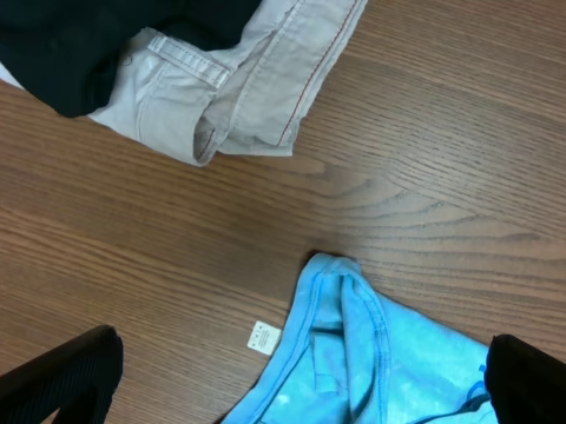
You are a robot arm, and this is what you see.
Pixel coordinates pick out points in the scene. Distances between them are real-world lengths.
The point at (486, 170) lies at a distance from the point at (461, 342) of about 5.7 inches.
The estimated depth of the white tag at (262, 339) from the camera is 13.2 inches.
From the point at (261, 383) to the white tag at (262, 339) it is 1.5 inches.
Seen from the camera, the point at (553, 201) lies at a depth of 11.7 inches.
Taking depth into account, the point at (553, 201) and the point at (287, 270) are 8.9 inches apart.
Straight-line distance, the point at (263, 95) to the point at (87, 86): 3.6 inches.
